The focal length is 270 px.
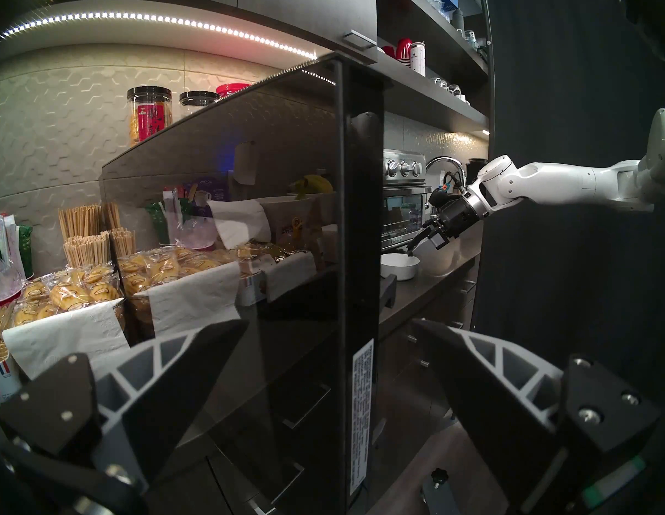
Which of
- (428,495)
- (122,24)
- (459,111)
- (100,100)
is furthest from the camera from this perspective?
(459,111)

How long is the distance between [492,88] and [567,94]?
8.79 inches

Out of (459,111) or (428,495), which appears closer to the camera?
(428,495)

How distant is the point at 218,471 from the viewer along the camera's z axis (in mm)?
308

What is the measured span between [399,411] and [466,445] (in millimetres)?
632

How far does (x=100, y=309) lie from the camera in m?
0.325

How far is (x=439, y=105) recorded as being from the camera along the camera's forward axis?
4.018ft

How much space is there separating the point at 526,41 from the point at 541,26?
7.5 centimetres

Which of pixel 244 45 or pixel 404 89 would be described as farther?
pixel 404 89

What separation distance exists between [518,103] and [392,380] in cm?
85.2

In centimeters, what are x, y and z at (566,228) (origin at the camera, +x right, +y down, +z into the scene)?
(70.5, -8.6, 71.1)

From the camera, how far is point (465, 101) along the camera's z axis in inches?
56.66

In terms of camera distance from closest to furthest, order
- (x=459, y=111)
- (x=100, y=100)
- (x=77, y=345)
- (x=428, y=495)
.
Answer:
1. (x=77, y=345)
2. (x=100, y=100)
3. (x=428, y=495)
4. (x=459, y=111)

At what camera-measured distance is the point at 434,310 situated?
0.742m

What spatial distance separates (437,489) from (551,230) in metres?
0.940

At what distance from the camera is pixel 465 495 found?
81.1 cm

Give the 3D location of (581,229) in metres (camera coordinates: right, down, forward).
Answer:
(0.736, -0.080, 0.681)

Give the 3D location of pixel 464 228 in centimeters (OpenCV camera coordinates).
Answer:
(29.7, -6.4, 58.5)

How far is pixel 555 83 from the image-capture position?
1.989 feet

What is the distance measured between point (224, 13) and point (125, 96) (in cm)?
36.0

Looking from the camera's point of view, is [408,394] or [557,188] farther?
[408,394]

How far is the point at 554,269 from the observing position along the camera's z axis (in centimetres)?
76.2

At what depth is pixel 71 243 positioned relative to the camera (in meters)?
0.468
